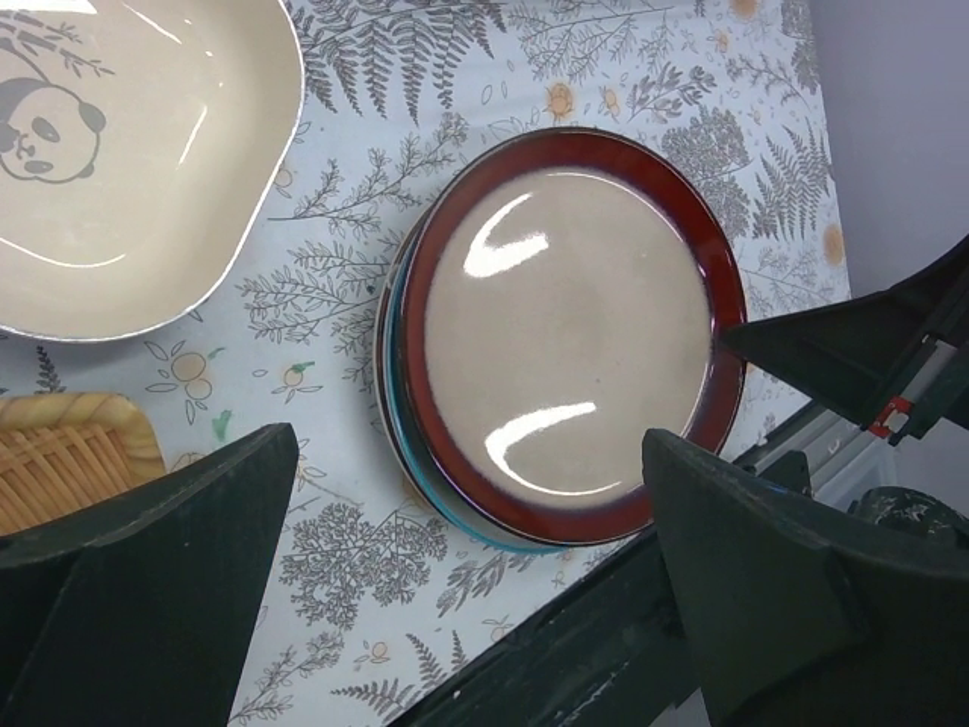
In camera coordinates, the cream rounded-square dish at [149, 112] has a depth of 21 cm.
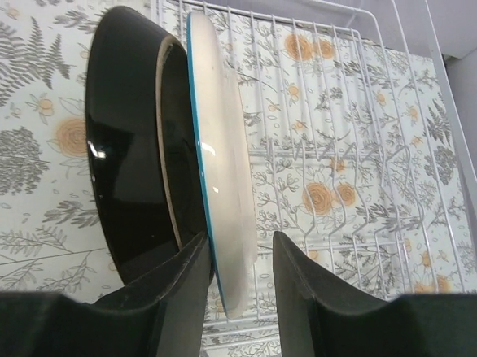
In camera coordinates, the dish at [226, 197] has a depth of 14 cm.
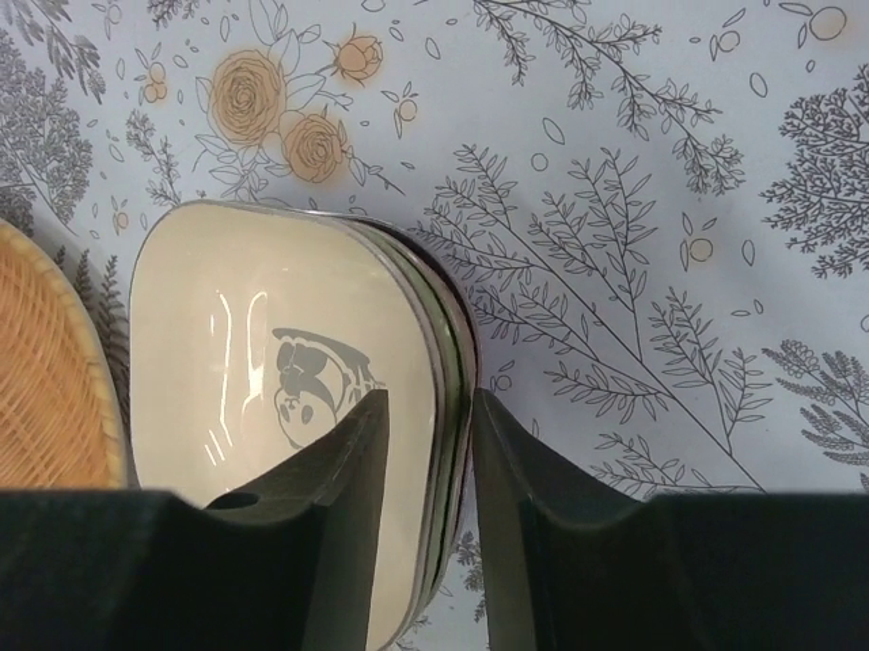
In camera coordinates, the cream rounded-square dish at [269, 318] has a depth of 21 cm.
